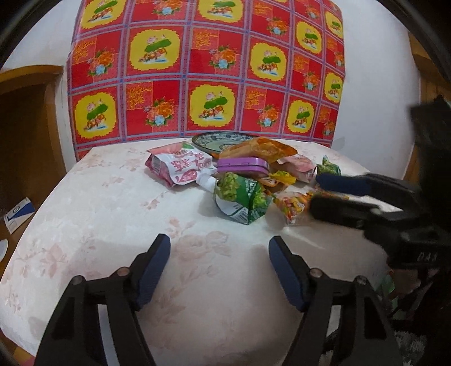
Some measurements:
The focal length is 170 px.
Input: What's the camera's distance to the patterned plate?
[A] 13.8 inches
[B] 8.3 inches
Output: A
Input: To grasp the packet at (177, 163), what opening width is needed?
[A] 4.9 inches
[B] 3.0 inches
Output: B
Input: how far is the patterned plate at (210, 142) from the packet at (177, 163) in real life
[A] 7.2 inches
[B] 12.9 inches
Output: A
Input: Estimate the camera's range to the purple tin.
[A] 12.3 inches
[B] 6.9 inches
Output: B
